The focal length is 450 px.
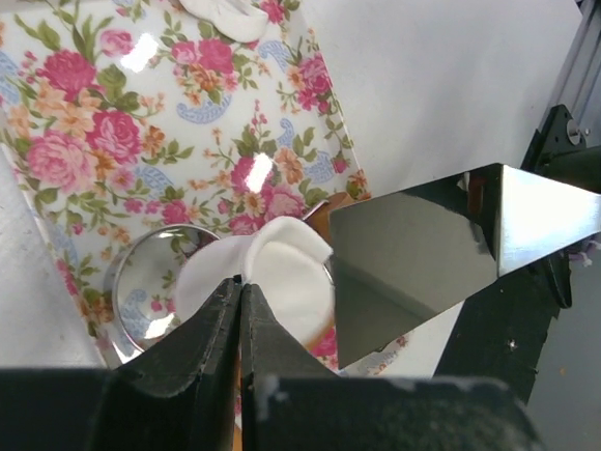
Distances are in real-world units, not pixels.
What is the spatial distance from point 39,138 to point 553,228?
0.931 feet

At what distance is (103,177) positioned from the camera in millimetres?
237

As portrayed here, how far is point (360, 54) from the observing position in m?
0.37

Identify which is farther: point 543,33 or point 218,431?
point 543,33

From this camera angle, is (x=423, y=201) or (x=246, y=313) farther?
(x=423, y=201)

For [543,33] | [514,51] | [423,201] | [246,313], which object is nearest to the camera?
[246,313]

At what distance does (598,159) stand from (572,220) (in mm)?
225

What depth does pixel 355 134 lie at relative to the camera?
35.6 centimetres

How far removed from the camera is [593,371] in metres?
0.54

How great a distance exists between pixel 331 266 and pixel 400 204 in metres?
0.05

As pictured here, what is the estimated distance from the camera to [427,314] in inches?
9.00

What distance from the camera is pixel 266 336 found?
9.4 centimetres

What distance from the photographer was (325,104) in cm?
32.7

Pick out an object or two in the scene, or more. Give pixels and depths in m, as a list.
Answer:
- spatula (421, 250): 0.223 m
- dumpling wrapper (290, 277): 0.179 m
- floral tray (79, 121): 0.232 m

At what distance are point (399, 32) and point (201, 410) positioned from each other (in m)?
0.40

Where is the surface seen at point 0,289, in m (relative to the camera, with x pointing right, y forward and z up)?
(-0.147, 0.204, -0.031)

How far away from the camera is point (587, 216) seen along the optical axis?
270mm

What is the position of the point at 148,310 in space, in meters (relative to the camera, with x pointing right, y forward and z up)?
(-0.086, 0.244, -0.048)
